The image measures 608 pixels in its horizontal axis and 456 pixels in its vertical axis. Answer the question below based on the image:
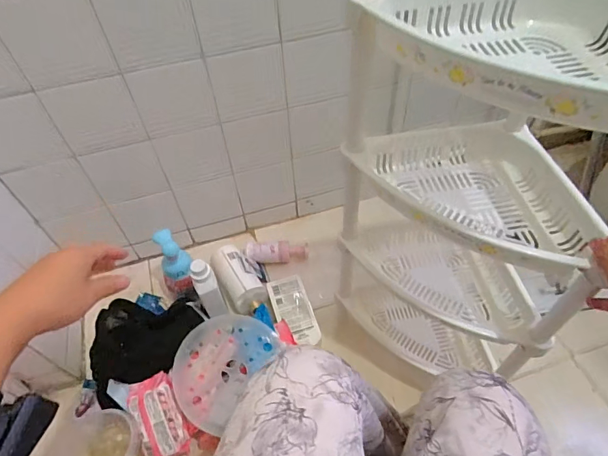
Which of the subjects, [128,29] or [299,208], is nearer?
[128,29]

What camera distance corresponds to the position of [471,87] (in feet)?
1.25

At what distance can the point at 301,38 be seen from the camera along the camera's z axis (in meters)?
0.82

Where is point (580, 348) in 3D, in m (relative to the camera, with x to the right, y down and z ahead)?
(0.679, 0.297, 0.994)

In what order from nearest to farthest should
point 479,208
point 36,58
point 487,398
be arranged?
point 487,398 → point 479,208 → point 36,58

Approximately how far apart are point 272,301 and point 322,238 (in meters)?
0.32

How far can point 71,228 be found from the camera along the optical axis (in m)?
1.02

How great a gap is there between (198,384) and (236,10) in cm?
71.8

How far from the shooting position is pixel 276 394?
36.2cm

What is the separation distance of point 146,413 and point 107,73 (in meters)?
0.66

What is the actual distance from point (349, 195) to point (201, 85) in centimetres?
40.9

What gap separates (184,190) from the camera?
103.2 centimetres

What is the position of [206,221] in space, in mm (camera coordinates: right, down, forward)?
(-273, -19, 1138)

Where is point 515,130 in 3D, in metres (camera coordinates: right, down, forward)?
(0.319, -0.147, 0.611)

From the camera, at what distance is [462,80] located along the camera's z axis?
1.251 feet

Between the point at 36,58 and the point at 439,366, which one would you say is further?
the point at 439,366

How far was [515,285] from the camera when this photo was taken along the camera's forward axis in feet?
2.29

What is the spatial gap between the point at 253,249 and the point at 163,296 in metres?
0.27

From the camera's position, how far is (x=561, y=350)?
925mm

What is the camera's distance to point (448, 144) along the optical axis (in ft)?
2.08

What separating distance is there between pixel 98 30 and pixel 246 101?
0.30m

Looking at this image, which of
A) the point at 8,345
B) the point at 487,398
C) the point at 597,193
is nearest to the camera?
the point at 8,345

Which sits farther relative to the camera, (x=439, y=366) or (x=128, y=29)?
(x=439, y=366)
